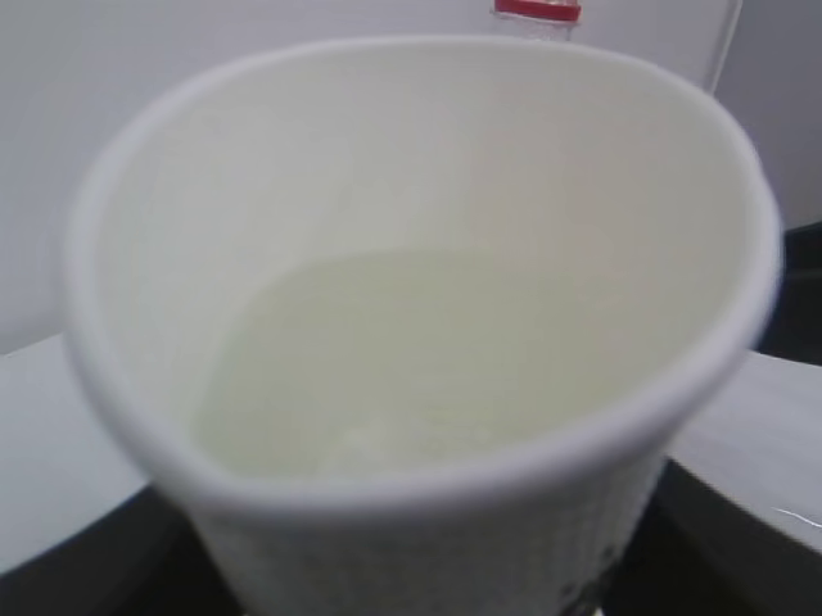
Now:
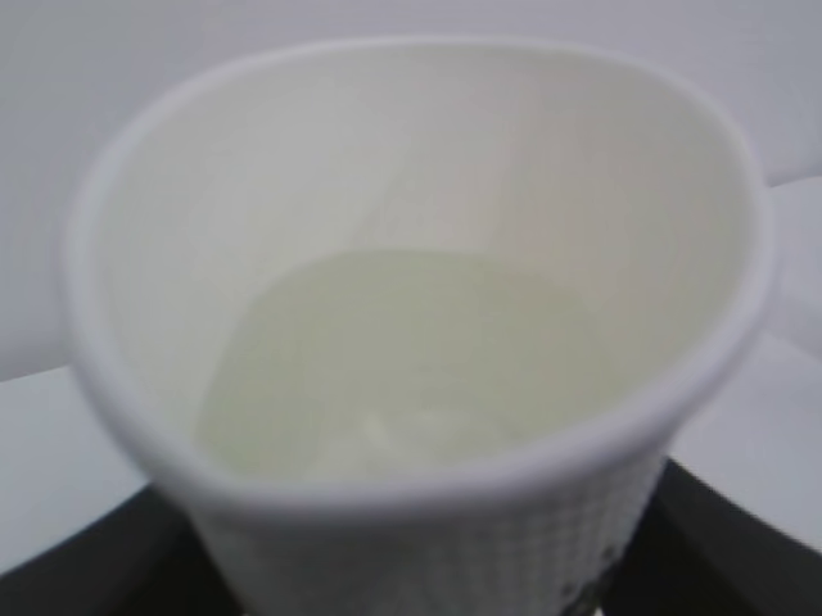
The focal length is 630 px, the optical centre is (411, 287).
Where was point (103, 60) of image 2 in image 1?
out of view
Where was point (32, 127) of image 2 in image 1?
out of view
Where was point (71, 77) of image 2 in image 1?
out of view
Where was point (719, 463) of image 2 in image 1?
out of view
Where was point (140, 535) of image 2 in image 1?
on the gripper
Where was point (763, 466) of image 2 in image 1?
out of view
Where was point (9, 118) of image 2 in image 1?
out of view
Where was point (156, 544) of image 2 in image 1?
on the gripper
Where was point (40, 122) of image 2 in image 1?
out of view
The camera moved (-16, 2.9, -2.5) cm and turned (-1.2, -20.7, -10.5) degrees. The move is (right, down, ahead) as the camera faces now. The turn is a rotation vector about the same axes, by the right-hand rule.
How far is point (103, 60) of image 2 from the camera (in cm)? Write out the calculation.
Same point in image 1: out of view, so can't triangulate
Depth by eye ≈ 25.1 cm
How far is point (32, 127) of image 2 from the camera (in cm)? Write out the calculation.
Same point in image 1: out of view, so can't triangulate
Depth by eye ≈ 25.3 cm
